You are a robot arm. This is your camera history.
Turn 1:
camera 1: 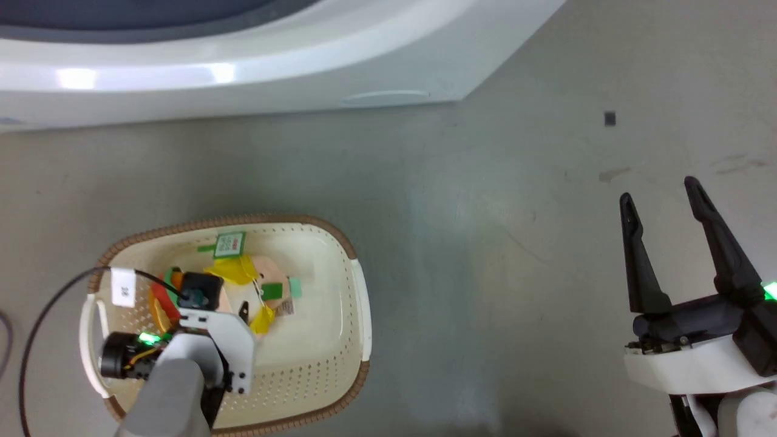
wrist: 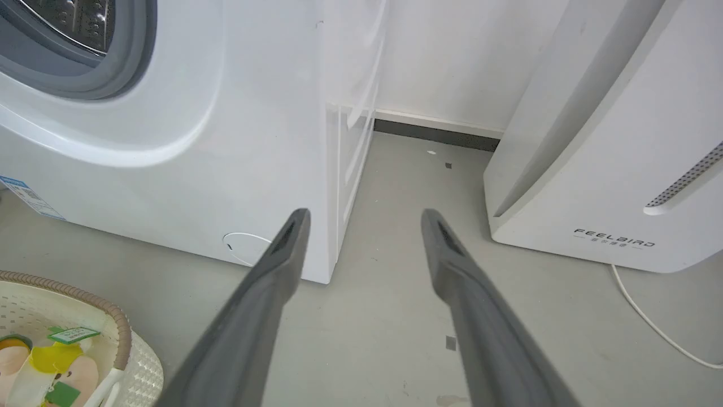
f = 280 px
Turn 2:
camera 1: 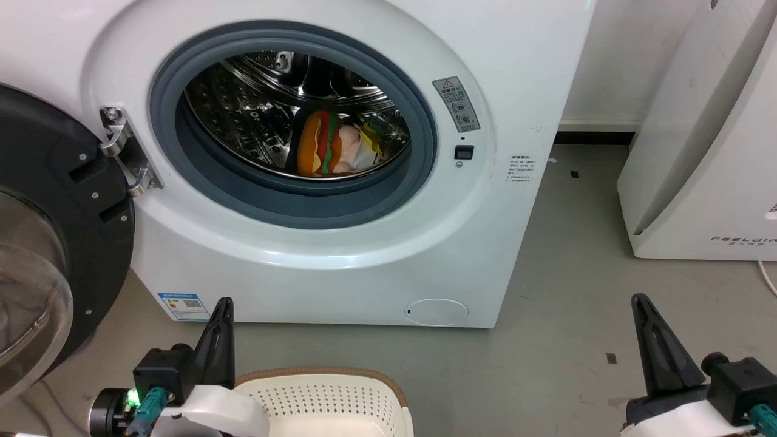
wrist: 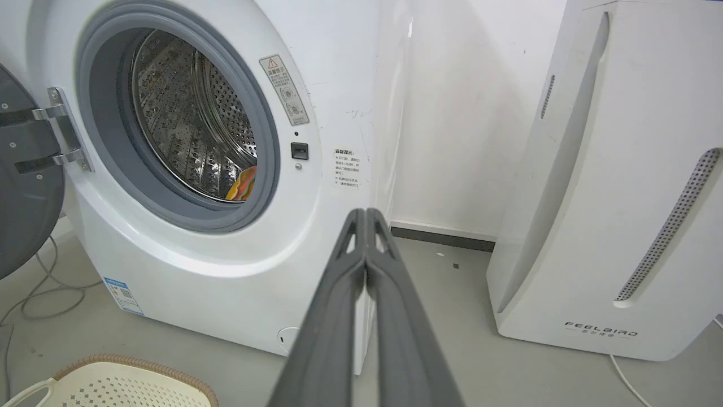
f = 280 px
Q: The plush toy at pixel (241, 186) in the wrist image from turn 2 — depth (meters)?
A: approx. 0.613 metres
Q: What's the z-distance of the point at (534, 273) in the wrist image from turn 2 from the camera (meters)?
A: approx. 0.537 metres
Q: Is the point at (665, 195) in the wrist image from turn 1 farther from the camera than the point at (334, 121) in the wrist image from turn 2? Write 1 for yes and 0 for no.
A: 1
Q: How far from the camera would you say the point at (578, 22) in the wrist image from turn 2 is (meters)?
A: approx. 0.434 metres
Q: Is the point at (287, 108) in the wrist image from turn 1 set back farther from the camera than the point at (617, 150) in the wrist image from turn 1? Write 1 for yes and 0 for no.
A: 0
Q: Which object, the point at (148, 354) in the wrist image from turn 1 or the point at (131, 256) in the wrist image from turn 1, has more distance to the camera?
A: the point at (131, 256) in the wrist image from turn 1
